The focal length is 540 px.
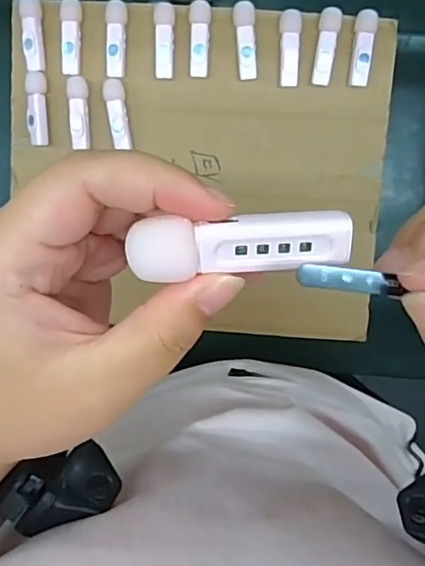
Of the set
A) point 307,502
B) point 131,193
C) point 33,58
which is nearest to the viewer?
point 131,193

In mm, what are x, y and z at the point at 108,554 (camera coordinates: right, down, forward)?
(-41, 106, 217)

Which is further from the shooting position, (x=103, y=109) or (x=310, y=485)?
(x=103, y=109)

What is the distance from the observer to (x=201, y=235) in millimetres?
154

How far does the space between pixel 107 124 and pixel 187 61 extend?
0.301 feet

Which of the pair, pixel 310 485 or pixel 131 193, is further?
pixel 310 485

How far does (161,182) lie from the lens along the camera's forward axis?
14.7 cm

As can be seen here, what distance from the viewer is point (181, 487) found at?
25.3 centimetres

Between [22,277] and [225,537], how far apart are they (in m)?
0.146

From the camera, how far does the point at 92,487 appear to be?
0.245 m

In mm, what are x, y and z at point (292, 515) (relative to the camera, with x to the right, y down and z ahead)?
(35, 101, 242)

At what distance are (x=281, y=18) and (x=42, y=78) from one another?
22.1cm

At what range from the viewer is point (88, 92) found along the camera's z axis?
0.489 meters

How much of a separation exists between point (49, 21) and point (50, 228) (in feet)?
1.344

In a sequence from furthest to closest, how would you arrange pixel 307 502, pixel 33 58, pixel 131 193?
1. pixel 33 58
2. pixel 307 502
3. pixel 131 193

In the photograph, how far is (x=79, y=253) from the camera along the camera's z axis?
0.164 meters

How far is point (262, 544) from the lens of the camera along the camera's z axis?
0.751 feet

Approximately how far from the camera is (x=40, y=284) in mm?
154

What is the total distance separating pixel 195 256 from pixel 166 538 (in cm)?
13.4

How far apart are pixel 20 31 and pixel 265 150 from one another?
0.245m

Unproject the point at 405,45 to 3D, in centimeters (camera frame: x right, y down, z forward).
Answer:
(19.4, -24.0, 54.3)

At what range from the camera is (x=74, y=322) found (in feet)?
0.547

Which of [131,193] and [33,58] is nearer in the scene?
[131,193]
